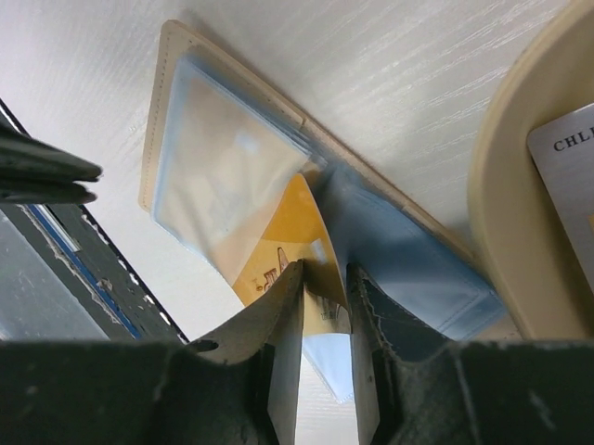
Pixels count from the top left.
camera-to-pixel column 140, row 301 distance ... 29.0 centimeters
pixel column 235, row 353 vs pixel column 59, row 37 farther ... pixel column 59, row 37
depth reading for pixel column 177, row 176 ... 17.1 centimeters
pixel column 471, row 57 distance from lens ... 9.6 centimeters
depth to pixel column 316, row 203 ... 14.0 centimeters
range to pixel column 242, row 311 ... 9.7 centimeters
